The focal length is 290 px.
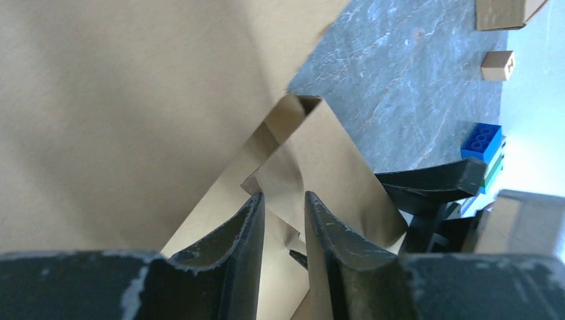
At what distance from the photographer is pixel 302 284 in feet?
0.903

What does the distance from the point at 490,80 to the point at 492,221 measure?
1.354 feet

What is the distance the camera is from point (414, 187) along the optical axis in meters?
0.187

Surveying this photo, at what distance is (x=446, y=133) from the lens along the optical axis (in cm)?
38.9

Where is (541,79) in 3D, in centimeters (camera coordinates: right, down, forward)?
(41.9, -13.5, 47.0)

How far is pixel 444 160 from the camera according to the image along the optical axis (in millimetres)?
408

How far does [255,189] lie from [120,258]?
0.109m

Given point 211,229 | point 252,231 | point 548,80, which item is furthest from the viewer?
point 548,80

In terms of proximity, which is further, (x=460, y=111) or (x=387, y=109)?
(x=460, y=111)

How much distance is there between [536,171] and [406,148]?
1.386 feet

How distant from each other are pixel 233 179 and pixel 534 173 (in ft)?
2.119

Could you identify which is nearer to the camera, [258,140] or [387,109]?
[258,140]

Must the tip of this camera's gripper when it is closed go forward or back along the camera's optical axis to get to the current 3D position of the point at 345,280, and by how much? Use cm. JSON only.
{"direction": "back", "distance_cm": 10.2}

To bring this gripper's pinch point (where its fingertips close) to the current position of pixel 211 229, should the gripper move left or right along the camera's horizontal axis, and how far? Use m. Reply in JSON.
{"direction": "left", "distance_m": 0.050}

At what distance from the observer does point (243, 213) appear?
0.108 meters

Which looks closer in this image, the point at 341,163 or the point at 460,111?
the point at 341,163

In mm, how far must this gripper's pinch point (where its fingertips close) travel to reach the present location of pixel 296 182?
12

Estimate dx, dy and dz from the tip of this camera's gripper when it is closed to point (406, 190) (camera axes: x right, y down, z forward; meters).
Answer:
(0.082, 0.001, 0.042)

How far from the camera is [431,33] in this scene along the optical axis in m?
0.306

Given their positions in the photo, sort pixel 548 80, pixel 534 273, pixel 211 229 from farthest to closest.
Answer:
pixel 548 80, pixel 211 229, pixel 534 273

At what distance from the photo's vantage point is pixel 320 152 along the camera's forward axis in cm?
14.3

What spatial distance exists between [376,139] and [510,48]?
14.44 inches

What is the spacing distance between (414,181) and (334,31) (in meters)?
0.127

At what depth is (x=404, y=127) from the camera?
1.049 ft

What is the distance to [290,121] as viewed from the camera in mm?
147

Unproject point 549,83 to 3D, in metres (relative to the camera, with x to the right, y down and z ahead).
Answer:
(0.428, -0.127, 0.466)

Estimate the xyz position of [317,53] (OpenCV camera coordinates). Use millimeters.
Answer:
(23, -80, 215)
